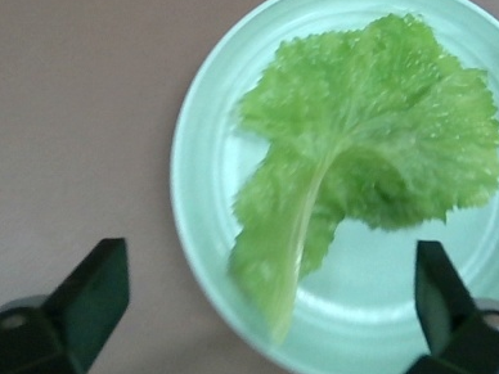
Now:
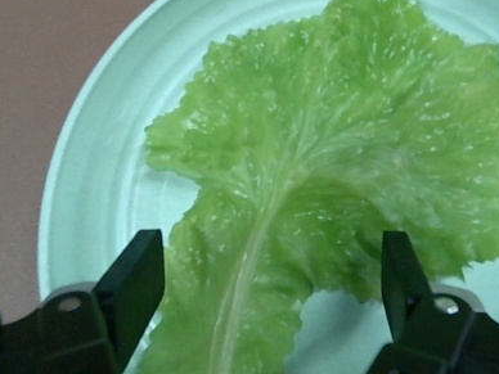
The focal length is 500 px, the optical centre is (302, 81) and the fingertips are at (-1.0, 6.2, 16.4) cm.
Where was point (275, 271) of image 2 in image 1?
[320, 204]
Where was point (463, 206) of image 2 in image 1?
[451, 173]
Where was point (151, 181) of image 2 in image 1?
[236, 137]
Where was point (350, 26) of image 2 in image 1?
[386, 44]
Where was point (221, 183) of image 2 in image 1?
[290, 143]
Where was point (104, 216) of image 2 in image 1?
[205, 158]
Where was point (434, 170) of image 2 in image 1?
[432, 149]
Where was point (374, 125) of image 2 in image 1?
[397, 115]
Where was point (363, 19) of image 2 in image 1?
[394, 39]
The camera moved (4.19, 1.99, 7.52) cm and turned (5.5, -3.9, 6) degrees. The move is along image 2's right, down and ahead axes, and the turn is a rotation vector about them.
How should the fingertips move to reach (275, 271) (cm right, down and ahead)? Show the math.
Match in image 1: (320, 204)
Lens distortion: small
Corrected for the turn = (320, 204) rotated by (-5.5, 3.9, -6) degrees = (371, 253)
Parallax in x = 371 - 275 = 96 px
Pixels from centre = 371 - 302 = 69 px
Depth = (focal length × move right - pixels from centre × move ahead) / parallax = (500 × 4.19 - 69 × 7.52) / 96 = (2095 - 518.88) / 96 = 1576.12 / 96 = 16.4 cm
Right of the camera = (x - centre x) × depth / focal length = (275 - 302) × 16.4 / 500 = -0.9 cm
Down from the camera = (y - centre y) × depth / focal length = (271 - 81) × 16.4 / 500 = 6.2 cm
From the fingertips = (right, down, depth) - fingertips = (-0.9, 6.2, 16.4) - (-1.0, 6.2, 16.4) = (0.1, 0.0, 0.0) cm
Between the fingers? yes
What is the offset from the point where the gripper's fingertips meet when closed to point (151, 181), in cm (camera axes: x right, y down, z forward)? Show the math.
Match in image 1: (236, 137)
Lens distortion: small
Corrected for the turn = (236, 137) rotated by (-5.5, 3.9, -6) degrees = (278, 191)
Parallax in x = 278 - 151 = 127 px
Pixels from centre = 278 - 302 = -24 px
Depth = (focal length × move right - pixels from centre × move ahead) / parallax = (500 × 4.19 - (-24) × 7.52) / 127 = (2095 - (-180.48)) / 127 = 2275.48 / 127 = 17.9 cm
Right of the camera = (x - centre x) × depth / focal length = (151 - 302) × 17.9 / 500 = -5.4 cm
Down from the camera = (y - centre y) × depth / focal length = (181 - 81) × 17.9 / 500 = 3.6 cm
From the fingertips = (right, down, depth) - fingertips = (-5.4, 3.6, 17.9) - (-1.0, 6.2, 16.4) = (-4.4, -2.6, 1.5) cm
Between the fingers? no
